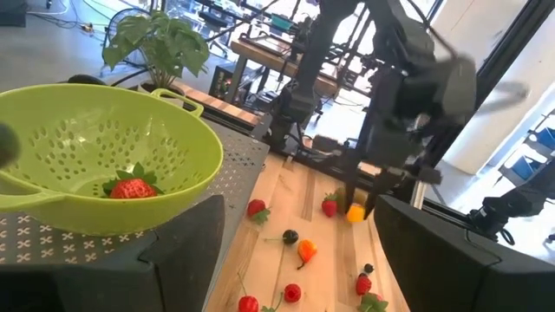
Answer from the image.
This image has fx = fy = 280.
Prompt: At what distance from the camera does point x=382, y=218 appear, in metres? A rough figure will do.
Response: about 0.10 m

Prompt: At what distance from the camera does point x=172, y=288 appear, in metres? A rough figure will do.
Response: about 0.06 m

Prompt: At what distance from the camera does point x=532, y=133 appear, in metres? A rough figure will do.
Response: about 3.41 m

